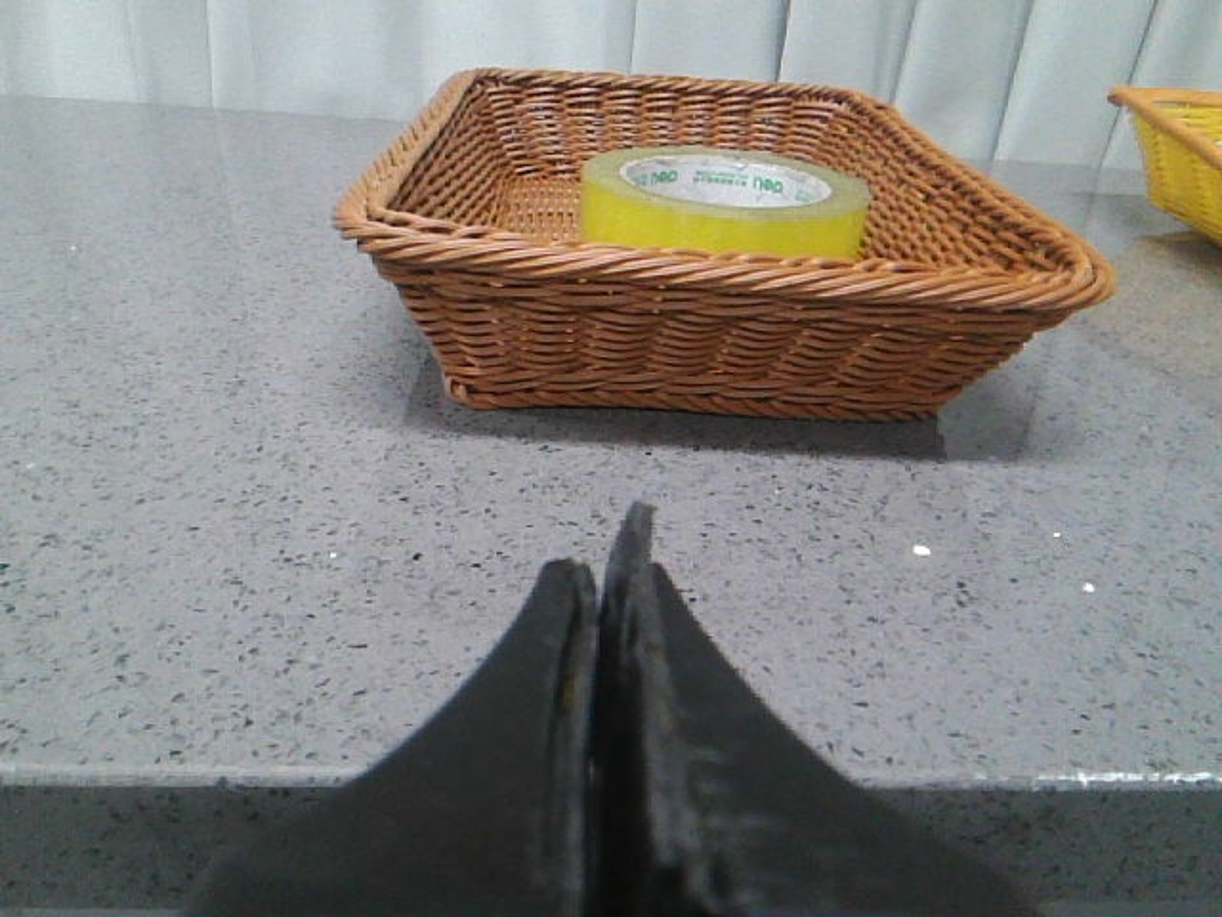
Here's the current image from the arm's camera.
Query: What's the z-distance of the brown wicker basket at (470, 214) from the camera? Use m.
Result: 0.42
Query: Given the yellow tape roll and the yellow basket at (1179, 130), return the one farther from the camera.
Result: yellow basket
